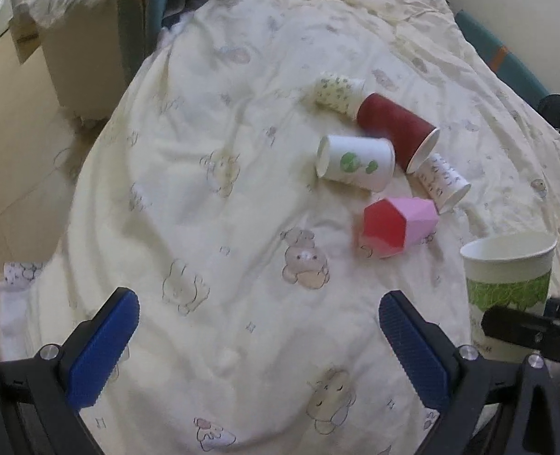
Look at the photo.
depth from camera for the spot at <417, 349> 7.8cm
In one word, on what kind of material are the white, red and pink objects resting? Fabric
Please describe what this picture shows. Two dark gripper fingers with blue pads reach over a pale, animal-print fabric on which several white, red and pink objects lie, with a green and white object at the right edge.
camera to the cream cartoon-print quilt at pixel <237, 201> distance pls 30.0cm
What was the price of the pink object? The photo cannot show that.
